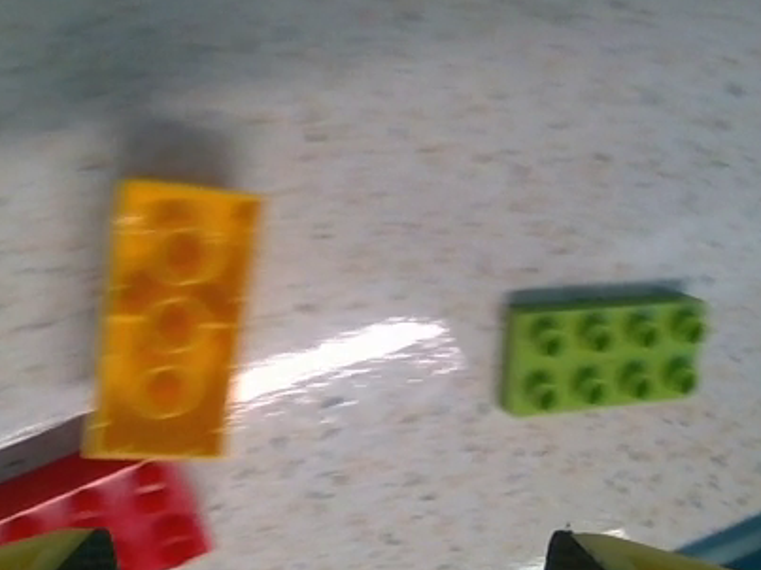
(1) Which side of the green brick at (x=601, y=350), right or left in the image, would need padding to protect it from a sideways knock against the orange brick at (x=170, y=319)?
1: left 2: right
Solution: 1
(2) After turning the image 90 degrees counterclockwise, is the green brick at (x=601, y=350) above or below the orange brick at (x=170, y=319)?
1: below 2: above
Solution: 2
